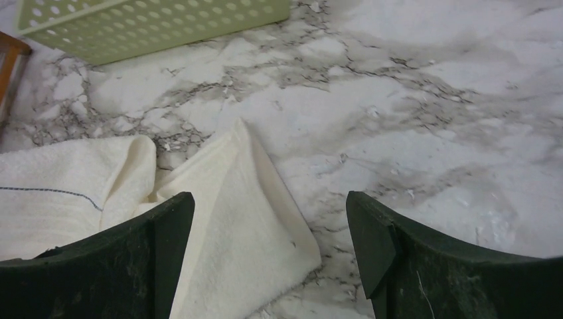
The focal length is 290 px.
Depth of the spot at column 34, row 142 from the viewer in inches? Return JSON.
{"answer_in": 15.2}
How far is the spot at column 380, row 251 from me, looking through this camera in inches? Return JSON.
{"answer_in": 4.0}
What depth does the camera see the spot at column 460, row 278 at in inches? Return JSON.
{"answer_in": 2.2}
